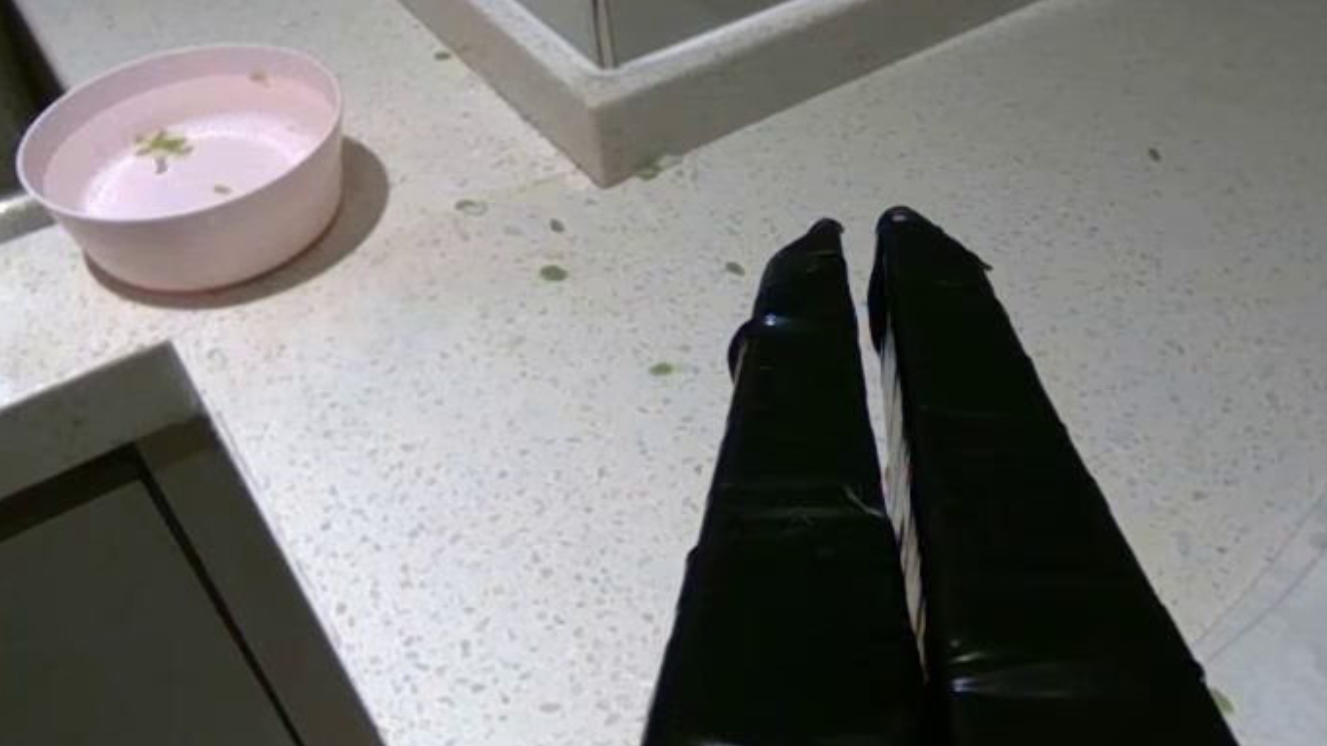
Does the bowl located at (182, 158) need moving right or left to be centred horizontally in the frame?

right

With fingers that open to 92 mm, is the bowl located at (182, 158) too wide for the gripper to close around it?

yes

